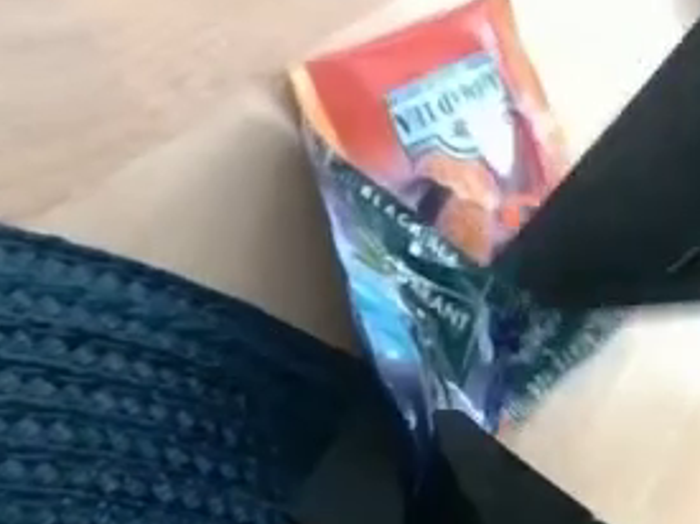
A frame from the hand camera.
Q: Guess how far the surface at column 263, row 520 is from the lens.
A: 10.9 cm
Q: Of the two, the surface at column 464, row 217 and the surface at column 619, row 82, which is closest to the camera?
A: The surface at column 464, row 217
Q: How far away from the viewer does the surface at column 515, row 19 sit?
A: 18.8 cm
Q: So how far away from us is the surface at column 507, row 275 in this picture?
A: 14.4 cm
Q: What's the camera's distance to the surface at column 141, row 522?
A: 9.9 cm
Q: need distance the surface at column 604, row 286 to the surface at column 507, row 275
A: 1.9 cm
